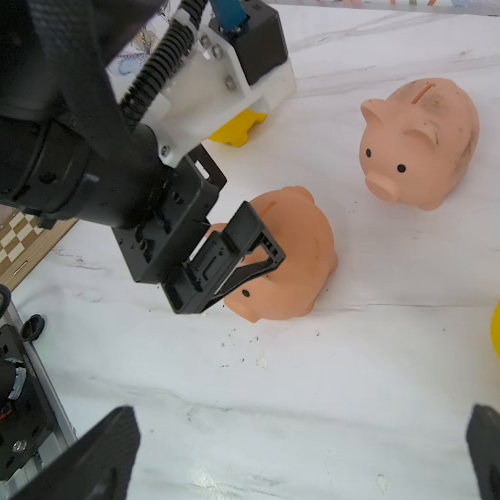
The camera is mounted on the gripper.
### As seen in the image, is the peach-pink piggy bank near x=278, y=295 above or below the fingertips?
above

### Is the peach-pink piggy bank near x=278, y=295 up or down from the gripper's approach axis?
down

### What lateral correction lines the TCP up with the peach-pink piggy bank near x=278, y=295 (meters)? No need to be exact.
0.02m to the left

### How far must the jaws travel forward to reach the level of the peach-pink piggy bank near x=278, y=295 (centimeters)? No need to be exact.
17cm

